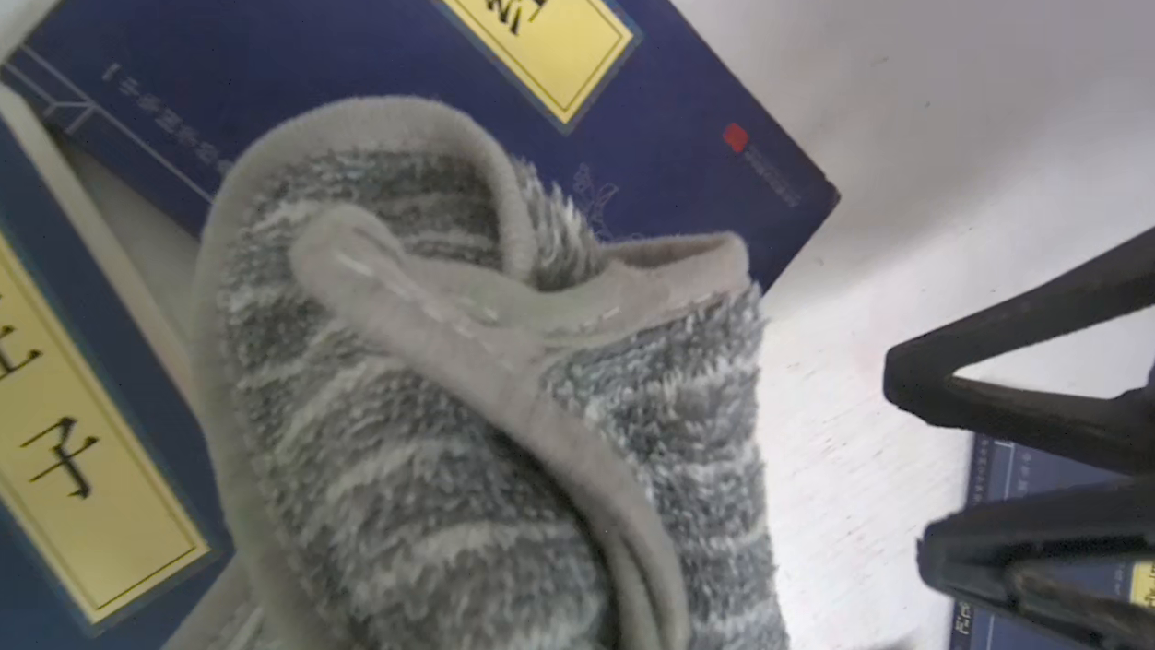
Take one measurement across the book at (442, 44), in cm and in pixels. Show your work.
Physical span ≈ 17.3 cm
Opposite edges: (52, 9), (727, 71)
Span in pixels = √((727 - 52)² + (71 - 9)²) = 678 px
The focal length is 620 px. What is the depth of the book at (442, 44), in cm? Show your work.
Depth = focal length · physical span / span in pixels = 620 · 17.3 / 678 = 15.8 cm
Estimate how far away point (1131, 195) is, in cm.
28.3
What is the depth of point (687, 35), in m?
0.180
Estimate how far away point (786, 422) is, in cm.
21.6
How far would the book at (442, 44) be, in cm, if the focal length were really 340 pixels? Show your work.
Depth = focal length · physical span / span in pixels = 340 · 17.3 / 678 = 8.7 cm
